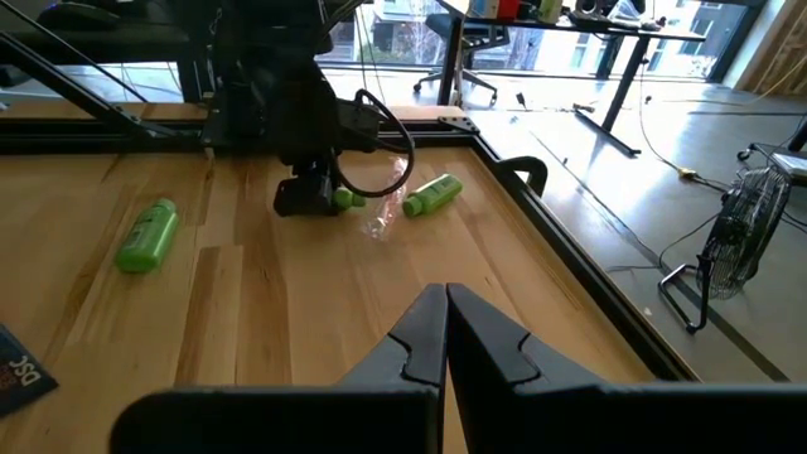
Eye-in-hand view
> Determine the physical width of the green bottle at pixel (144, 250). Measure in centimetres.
4.1 centimetres
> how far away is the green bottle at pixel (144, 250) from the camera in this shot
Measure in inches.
15.4 inches
